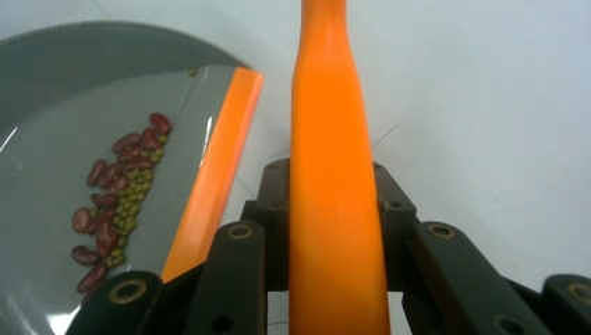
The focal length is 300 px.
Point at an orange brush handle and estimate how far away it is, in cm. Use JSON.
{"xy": [338, 272], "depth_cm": 6.9}
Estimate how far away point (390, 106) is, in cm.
16.9
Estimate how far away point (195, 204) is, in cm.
14.7
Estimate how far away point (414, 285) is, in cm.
7.1
